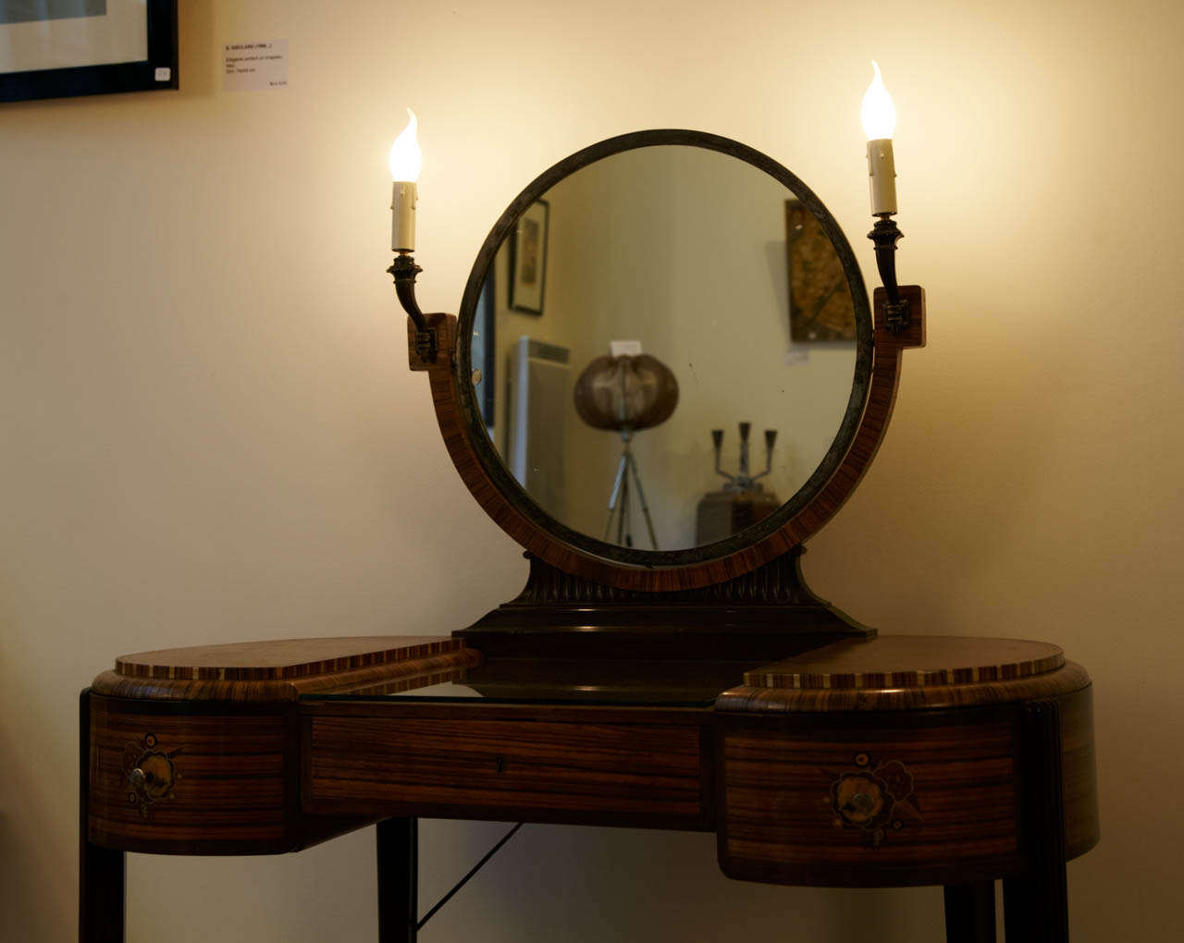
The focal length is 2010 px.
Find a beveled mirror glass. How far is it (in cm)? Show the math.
Pixel: (662, 348)
Edges: (609, 557), (719, 139)
Size in the image = sqrt((719 - 609)**2 + (557 - 139)**2) = 432 px
Physical size ~ 52.0 cm
Distance from the camera = focal length * physical size / size in the image = 2010 * 52.0 / 432 = 241.9 cm
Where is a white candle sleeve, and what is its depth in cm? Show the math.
Pixel: (882, 177)
Edges: (880, 139), (884, 214)
Size in the image = sqrt((884 - 880)**2 + (214 - 139)**2) = 75 px
Physical size ~ 8.2 cm
Distance from the camera = focal length * physical size / size in the image = 2010 * 8.2 / 75 = 219.8 cm
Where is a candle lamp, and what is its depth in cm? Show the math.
Pixel: (883, 194)
Edges: (874, 62), (895, 331)
Size in the image = sqrt((895 - 874)**2 + (331 - 62)**2) = 270 px
Physical size ~ 29.5 cm
Distance from the camera = focal length * physical size / size in the image = 2010 * 29.5 / 270 = 219.6 cm
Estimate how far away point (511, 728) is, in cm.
199.2
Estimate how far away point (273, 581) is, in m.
2.719
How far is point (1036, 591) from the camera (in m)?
2.441
